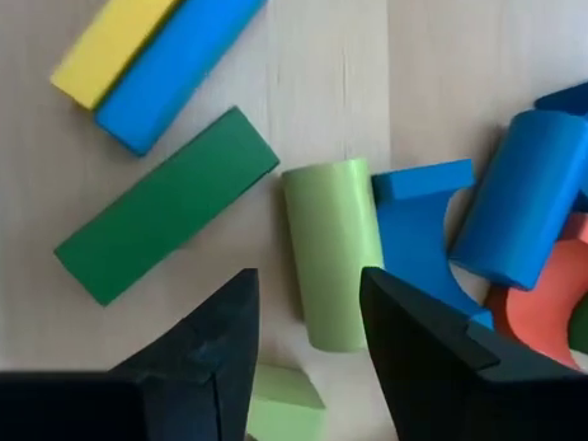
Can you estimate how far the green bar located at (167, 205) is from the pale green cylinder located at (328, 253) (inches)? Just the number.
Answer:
2.1
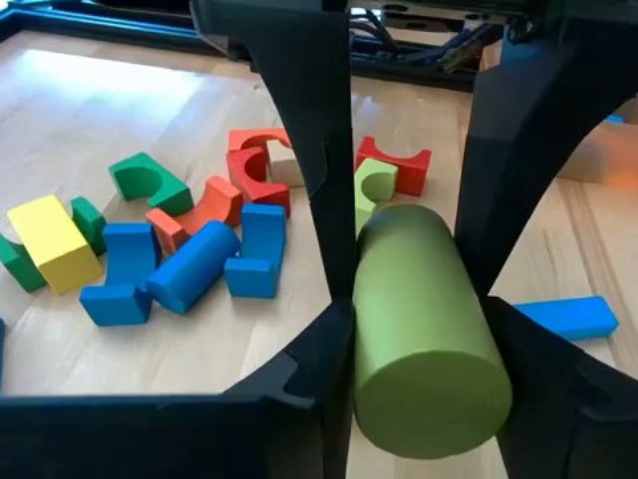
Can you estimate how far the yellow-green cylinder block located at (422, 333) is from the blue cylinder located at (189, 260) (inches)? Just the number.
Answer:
9.0
